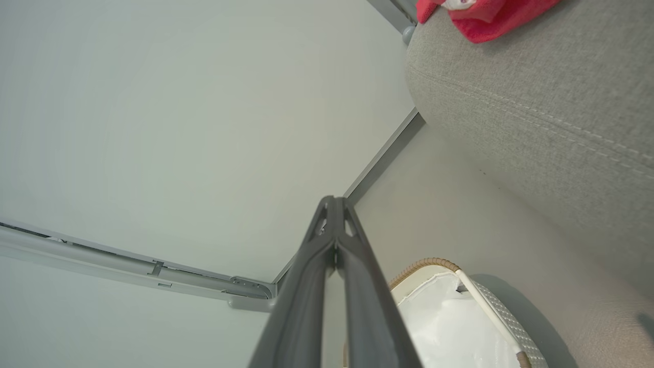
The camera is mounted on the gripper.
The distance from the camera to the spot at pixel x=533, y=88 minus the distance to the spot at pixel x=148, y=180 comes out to -51.3 centimeters.
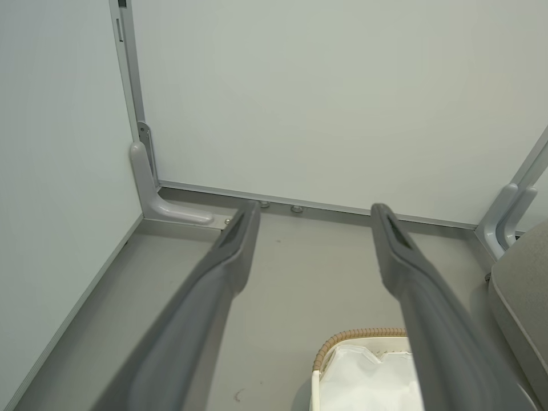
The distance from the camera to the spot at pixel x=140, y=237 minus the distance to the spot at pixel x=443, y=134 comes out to 10.4 centimeters.
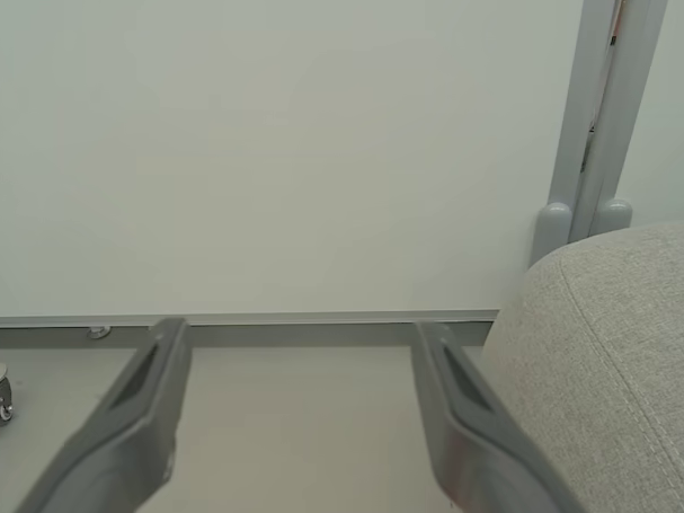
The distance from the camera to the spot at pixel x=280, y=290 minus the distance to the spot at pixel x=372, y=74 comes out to 13.4 centimeters.
